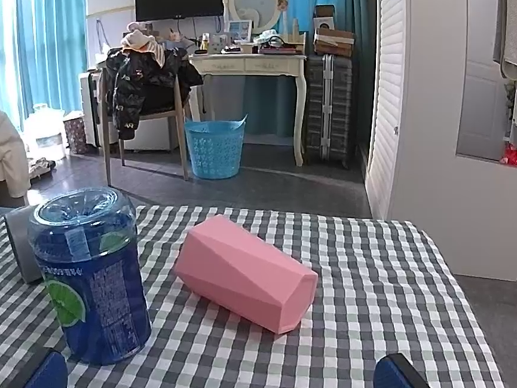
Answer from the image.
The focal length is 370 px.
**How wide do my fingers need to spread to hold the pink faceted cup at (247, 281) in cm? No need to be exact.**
6cm

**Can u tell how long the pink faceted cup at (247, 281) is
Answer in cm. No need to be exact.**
11cm

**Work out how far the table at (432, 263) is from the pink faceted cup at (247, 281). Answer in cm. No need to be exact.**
22cm

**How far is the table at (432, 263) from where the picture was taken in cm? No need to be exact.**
34cm

